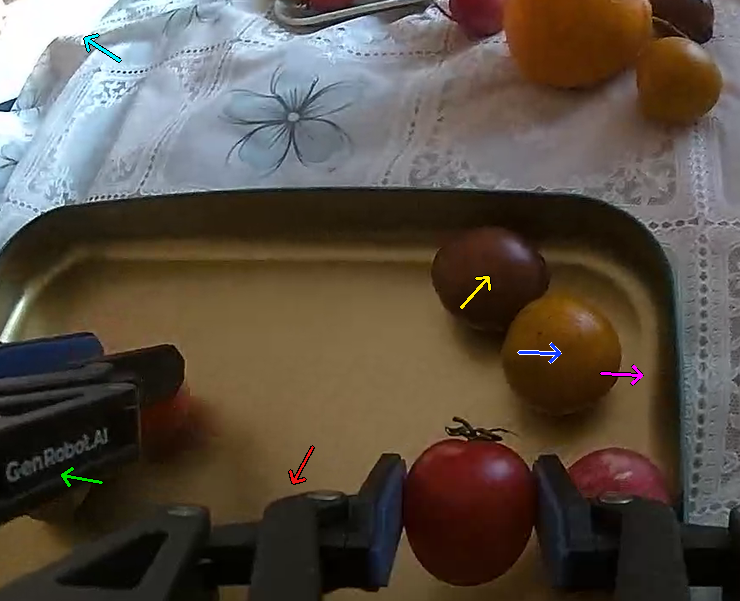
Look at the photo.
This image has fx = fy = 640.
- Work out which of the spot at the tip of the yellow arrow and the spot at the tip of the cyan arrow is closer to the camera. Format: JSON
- {"value": "spot at the tip of the yellow arrow"}
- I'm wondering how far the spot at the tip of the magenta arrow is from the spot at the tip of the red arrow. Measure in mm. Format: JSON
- {"value_mm": 127}
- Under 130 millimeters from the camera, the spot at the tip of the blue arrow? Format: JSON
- {"value": false}
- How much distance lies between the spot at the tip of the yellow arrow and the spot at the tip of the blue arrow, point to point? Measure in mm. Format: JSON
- {"value_mm": 38}
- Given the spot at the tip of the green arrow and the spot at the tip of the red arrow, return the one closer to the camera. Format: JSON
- {"value": "spot at the tip of the green arrow"}
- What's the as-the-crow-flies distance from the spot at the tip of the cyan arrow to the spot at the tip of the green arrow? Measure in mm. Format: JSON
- {"value_mm": 511}
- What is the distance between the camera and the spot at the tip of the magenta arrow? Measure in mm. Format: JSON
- {"value_mm": 201}
